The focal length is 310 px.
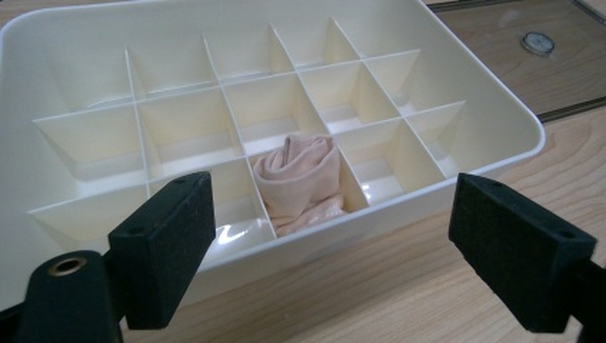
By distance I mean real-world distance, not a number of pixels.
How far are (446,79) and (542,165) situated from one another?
0.408ft

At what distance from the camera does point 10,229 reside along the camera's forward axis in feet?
0.472

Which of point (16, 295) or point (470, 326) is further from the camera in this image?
point (470, 326)

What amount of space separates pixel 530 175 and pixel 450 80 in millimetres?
114

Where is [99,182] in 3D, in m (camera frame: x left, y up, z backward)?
(0.145, -0.007, -0.219)

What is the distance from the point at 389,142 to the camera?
0.241 m

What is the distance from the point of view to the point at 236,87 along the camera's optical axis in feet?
0.729

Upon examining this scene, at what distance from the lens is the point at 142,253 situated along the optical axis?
63 mm

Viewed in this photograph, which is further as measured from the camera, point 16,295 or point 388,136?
point 388,136

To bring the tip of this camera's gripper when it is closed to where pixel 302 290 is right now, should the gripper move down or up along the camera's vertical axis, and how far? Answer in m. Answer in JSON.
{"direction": "down", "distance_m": 0.069}

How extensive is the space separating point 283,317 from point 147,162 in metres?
0.126

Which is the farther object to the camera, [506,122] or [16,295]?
[506,122]

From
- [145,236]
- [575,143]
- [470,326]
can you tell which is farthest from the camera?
[575,143]

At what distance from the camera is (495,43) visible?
369 mm

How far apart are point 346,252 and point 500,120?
0.459ft

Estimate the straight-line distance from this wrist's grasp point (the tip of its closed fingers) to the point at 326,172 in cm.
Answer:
6.7

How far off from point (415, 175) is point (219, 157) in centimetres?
14.7

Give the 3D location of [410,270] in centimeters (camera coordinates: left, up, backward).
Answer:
(-7.4, -6.8, -21.3)

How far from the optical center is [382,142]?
0.777ft

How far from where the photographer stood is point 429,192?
157 mm

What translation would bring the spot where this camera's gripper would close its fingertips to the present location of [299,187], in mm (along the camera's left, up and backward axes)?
(12, -1, -60)

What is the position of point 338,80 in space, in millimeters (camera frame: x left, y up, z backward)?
(-29, 76, -257)

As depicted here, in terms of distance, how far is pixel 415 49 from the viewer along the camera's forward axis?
0.270m

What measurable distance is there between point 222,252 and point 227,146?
0.279 ft

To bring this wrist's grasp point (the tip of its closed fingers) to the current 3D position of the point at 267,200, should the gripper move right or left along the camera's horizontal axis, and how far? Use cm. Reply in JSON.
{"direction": "left", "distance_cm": 3.0}

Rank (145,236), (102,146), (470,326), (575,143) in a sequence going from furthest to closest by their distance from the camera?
1. (575,143)
2. (102,146)
3. (470,326)
4. (145,236)

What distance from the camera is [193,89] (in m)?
0.274
